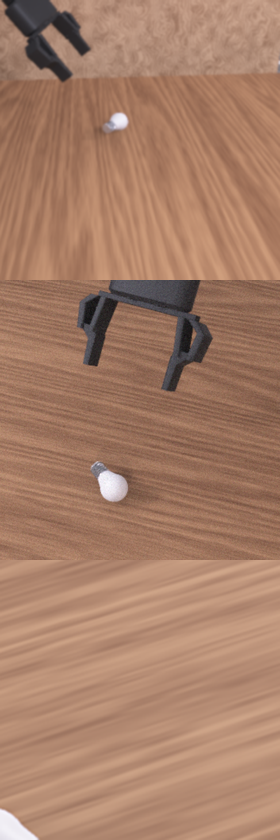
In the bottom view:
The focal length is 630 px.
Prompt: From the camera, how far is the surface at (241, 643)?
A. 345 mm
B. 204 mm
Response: A

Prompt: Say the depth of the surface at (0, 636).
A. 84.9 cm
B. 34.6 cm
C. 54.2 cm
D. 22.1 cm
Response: B

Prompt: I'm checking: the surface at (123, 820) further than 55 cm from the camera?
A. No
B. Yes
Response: A

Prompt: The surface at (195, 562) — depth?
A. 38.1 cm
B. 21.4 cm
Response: A

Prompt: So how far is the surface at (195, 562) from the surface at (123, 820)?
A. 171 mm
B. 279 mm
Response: A

